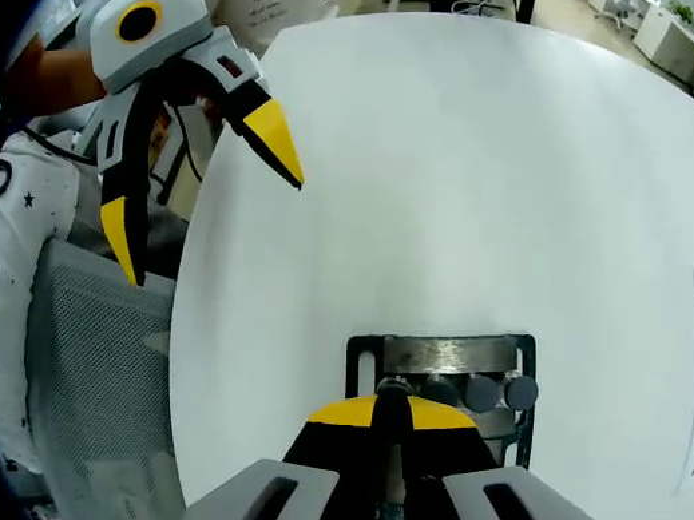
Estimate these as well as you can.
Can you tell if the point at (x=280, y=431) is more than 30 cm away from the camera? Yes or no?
No.
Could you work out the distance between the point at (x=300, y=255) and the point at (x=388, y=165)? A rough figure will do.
Approximately 11 cm.
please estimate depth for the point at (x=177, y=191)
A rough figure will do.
Approximately 129 cm.
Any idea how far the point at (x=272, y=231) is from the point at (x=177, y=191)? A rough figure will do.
Approximately 138 cm.
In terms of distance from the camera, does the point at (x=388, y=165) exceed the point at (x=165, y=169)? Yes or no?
No.
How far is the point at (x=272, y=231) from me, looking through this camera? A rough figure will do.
Approximately 25 cm.
